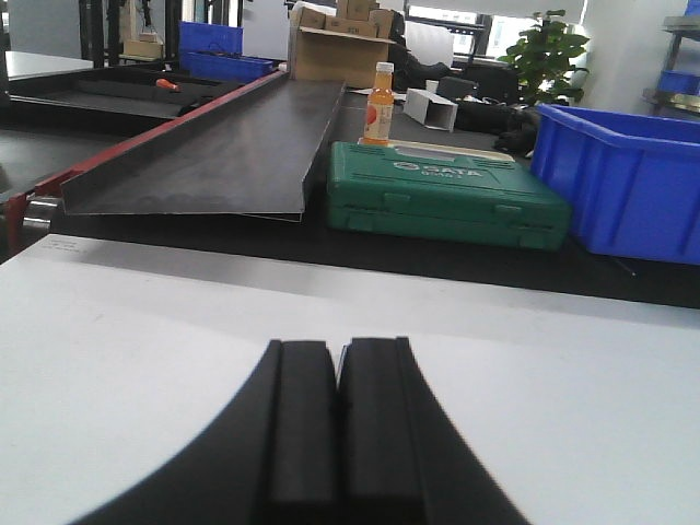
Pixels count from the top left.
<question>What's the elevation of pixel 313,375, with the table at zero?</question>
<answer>It's 9.8 in up.</answer>
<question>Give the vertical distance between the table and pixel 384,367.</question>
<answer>Its height is 9.9 in.</answer>
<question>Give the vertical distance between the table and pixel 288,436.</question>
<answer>It's 9.8 in up.</answer>
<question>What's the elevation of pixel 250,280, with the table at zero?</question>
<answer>Its height is 0.0 in.</answer>
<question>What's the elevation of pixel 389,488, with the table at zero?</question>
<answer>It's 9.9 in up.</answer>
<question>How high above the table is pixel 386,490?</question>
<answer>It's 9.9 in up.</answer>
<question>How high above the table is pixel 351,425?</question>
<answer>Its height is 9.8 in.</answer>
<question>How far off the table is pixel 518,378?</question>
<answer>Its height is 0.0 in.</answer>
